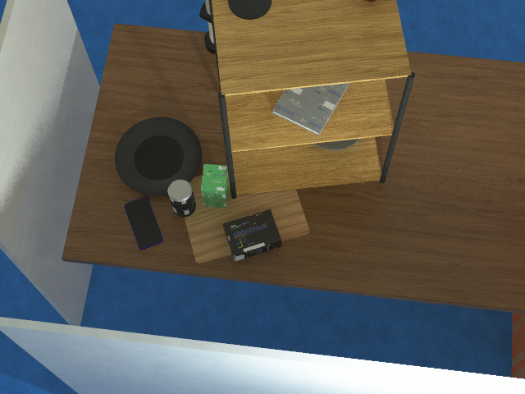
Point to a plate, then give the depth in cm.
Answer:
(157, 155), 247.8 cm

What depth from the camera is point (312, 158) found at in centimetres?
246.4

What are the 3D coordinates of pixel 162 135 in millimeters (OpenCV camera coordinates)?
(-293, -181, 2503)

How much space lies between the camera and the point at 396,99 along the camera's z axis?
8.334 ft

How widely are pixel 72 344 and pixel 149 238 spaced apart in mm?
444

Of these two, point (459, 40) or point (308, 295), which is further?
point (459, 40)

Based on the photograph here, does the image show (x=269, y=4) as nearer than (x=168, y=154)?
Yes

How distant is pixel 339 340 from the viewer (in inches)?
122.91

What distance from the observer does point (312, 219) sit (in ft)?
7.870

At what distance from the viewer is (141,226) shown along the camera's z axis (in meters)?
2.391

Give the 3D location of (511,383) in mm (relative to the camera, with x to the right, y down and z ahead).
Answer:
(540, 404, 1861)

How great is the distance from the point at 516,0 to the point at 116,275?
204.0cm

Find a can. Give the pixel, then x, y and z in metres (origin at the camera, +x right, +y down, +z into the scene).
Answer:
[182, 198], at (-0.214, 0.003, 2.297)

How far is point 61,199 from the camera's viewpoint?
9.042 ft

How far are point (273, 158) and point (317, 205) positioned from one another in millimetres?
191

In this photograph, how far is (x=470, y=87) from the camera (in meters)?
2.552

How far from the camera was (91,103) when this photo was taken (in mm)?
2990

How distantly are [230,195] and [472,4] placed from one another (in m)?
1.788

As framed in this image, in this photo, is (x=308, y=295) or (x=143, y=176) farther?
(x=308, y=295)
